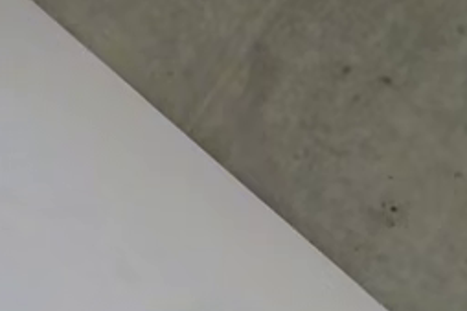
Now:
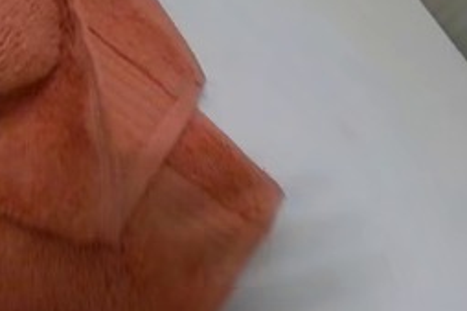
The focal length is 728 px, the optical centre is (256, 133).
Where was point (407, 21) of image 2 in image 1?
[157, 141]
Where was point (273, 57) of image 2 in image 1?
[44, 223]
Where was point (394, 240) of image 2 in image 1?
out of view
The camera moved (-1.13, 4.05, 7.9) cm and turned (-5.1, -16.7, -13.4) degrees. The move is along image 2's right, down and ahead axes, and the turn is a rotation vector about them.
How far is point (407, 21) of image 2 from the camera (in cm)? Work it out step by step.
Match in image 1: (157, 141)
Lens distortion: small
With the camera's turn undone = (157, 141) rotated by (5.1, 16.7, 13.4) degrees = (377, 78)
Shift in y = 78 - 21 = 57 px
Pixels from centre = 78 - 133 = -55 px
Depth = (focal length · move down - pixels from centre · move ahead) / shift = (728 · 4.05 - (-55) · 7.9) / 57 = (2948.4 - (-434.5)) / 57 = 3382.9 / 57 = 59.3 cm
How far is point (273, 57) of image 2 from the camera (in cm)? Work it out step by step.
Match in image 1: (44, 223)
Lens distortion: small
With the camera's turn undone = (44, 223) rotated by (5.1, 16.7, 13.4) degrees = (254, 131)
Shift in y = 131 - 57 = 74 px
Pixels from centre = 131 - 133 = -2 px
Depth = (focal length · move down - pixels from centre · move ahead) / shift = (728 · 4.05 - (-2) · 7.9) / 74 = (2948.4 - (-15.8)) / 74 = 2964.2 / 74 = 40.1 cm
